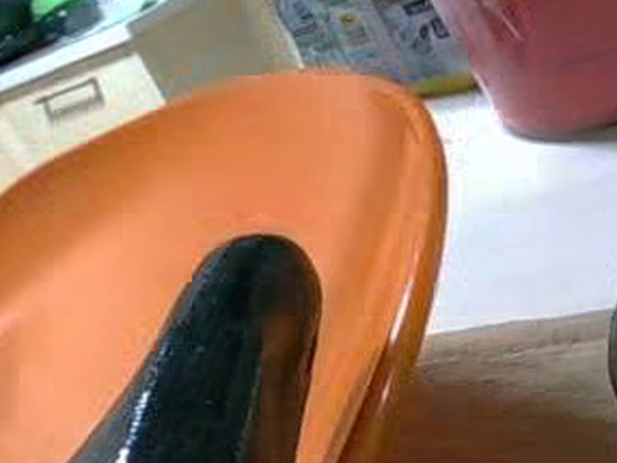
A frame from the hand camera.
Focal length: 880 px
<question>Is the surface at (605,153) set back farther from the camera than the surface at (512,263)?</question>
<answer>Yes</answer>
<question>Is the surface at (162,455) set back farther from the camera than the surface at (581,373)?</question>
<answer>No</answer>
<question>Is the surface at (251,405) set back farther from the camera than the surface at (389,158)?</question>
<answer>No</answer>
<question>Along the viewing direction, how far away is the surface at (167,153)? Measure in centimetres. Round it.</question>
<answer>Around 27 cm.</answer>
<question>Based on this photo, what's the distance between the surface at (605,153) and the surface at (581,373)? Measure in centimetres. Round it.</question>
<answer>Close to 12 cm.</answer>
